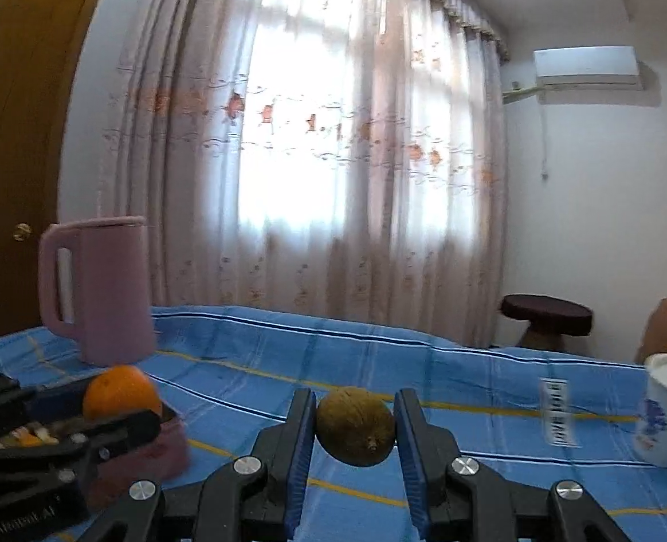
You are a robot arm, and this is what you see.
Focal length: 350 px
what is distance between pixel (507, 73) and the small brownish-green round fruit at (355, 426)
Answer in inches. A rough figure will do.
about 118 inches
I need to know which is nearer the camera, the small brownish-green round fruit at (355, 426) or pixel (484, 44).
the small brownish-green round fruit at (355, 426)
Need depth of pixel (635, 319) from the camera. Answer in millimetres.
about 1637 millimetres
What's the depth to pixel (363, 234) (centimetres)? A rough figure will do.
about 150 centimetres
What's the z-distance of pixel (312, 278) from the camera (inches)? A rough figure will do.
about 56 inches
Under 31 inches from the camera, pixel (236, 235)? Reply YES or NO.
NO
